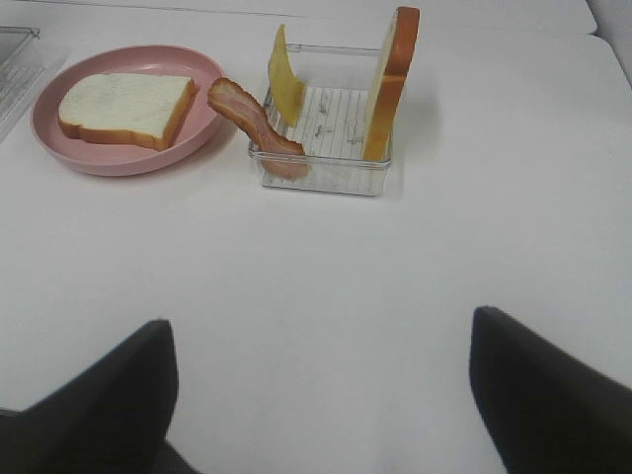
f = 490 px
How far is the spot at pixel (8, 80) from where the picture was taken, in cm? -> About 60.7 centimetres
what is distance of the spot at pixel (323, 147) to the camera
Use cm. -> About 52.4 centimetres
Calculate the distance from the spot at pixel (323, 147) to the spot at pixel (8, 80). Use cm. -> About 40.2 centimetres
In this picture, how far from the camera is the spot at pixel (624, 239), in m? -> About 0.441 metres
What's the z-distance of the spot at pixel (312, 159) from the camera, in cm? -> About 45.0 centimetres
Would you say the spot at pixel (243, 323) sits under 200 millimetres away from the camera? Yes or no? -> No
